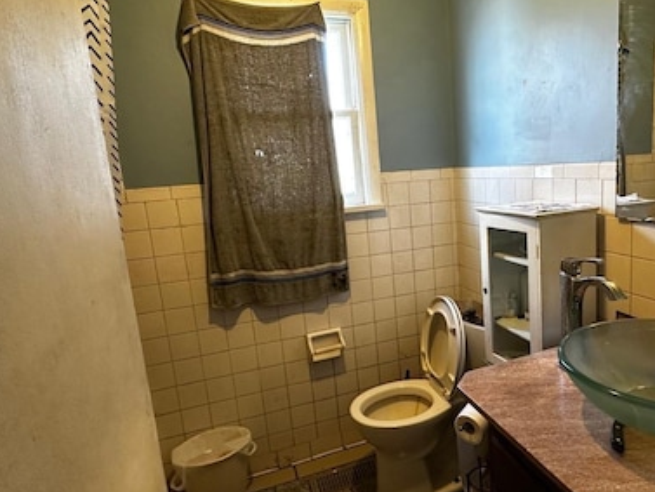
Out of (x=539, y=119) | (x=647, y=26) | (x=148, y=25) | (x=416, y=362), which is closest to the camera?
(x=647, y=26)

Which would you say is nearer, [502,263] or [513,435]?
[513,435]

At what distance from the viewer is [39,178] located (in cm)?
54

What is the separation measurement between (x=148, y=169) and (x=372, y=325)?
1.23 meters

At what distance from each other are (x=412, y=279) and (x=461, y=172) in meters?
0.60

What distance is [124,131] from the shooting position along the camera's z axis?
1953 mm

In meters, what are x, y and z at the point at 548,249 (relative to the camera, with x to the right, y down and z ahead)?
(0.70, 0.01, 1.28)

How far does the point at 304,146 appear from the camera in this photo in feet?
6.60

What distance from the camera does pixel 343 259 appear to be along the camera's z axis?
2.11 meters

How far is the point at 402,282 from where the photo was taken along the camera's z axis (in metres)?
2.24

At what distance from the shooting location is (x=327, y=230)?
81.7 inches

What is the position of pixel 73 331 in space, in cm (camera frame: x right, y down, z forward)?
(-28, 10, 57)

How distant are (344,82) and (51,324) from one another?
6.19ft

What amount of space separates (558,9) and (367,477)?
81.3 inches

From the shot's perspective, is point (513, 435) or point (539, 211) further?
point (539, 211)

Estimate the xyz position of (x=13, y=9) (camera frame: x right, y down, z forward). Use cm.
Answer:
(-32, -25, 54)

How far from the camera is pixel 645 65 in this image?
1083 millimetres

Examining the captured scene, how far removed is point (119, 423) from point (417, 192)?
1766 mm

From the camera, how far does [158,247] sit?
6.61 ft

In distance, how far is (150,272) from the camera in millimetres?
2014

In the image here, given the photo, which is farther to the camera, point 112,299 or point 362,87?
point 362,87

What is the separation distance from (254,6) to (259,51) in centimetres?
18

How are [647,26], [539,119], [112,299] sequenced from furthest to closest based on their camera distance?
[539,119] → [647,26] → [112,299]
